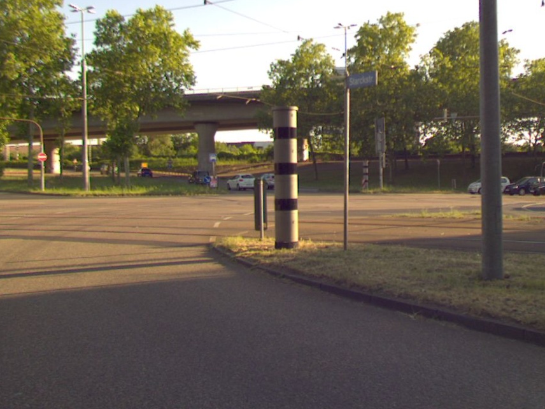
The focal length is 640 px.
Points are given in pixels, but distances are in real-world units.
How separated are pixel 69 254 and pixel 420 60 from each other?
56.7 metres

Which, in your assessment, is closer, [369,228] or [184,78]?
[369,228]

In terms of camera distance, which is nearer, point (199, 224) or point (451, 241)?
point (451, 241)

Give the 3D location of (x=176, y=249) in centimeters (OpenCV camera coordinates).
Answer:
(-174, 80, 1207)

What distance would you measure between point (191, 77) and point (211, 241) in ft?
157

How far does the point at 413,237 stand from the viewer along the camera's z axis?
41.3 feet

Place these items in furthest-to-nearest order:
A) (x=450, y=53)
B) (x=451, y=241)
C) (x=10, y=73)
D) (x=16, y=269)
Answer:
1. (x=450, y=53)
2. (x=10, y=73)
3. (x=451, y=241)
4. (x=16, y=269)

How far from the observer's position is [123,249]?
12289mm

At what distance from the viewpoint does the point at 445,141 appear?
2443 inches

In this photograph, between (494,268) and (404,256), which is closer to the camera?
(494,268)

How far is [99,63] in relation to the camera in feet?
192

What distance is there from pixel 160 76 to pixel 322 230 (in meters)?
50.9

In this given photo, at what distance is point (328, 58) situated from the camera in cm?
7609

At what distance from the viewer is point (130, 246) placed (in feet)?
41.8

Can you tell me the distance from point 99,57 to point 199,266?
51.4 m

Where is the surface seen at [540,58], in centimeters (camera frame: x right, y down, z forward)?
(3230, -1694, 7275)

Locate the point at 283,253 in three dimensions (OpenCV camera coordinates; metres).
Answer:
(0.19, 0.73, 9.85)

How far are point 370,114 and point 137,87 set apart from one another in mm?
22888

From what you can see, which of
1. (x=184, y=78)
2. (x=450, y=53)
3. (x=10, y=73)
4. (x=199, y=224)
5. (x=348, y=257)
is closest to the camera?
(x=348, y=257)

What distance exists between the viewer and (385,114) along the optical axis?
6329 centimetres

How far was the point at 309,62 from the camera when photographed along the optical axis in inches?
2920

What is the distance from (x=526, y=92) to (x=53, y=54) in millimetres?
45700

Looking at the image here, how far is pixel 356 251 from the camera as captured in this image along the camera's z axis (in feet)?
30.5
